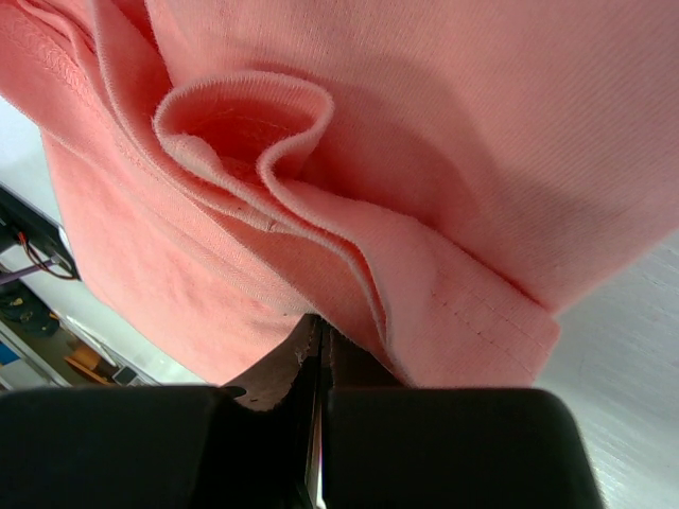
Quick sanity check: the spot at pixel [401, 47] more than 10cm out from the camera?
No.
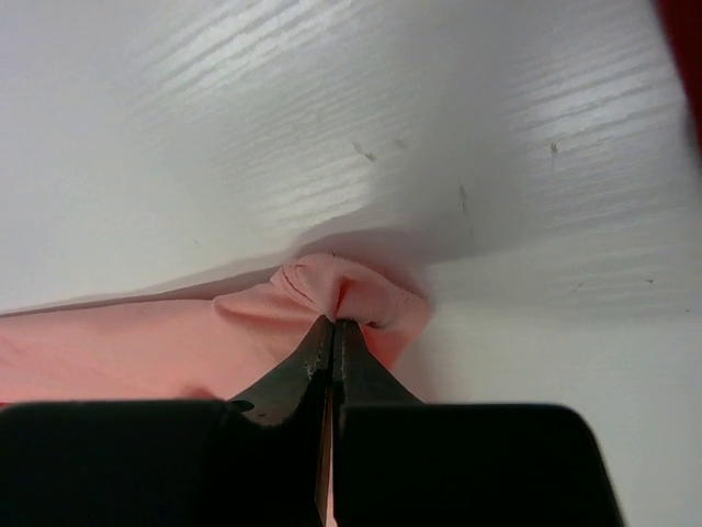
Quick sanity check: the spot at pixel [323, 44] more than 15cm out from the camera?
No.
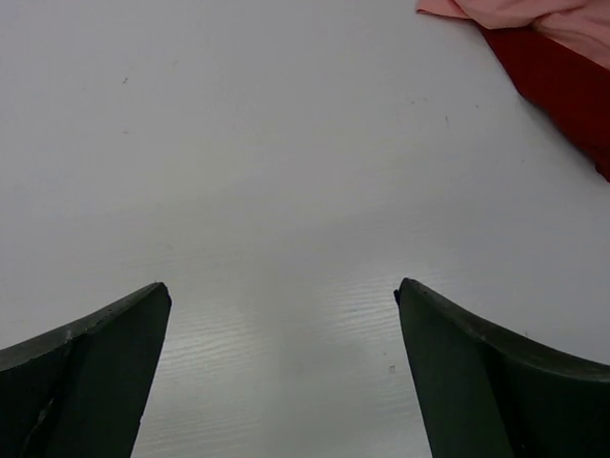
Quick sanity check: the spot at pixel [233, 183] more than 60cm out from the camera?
No.
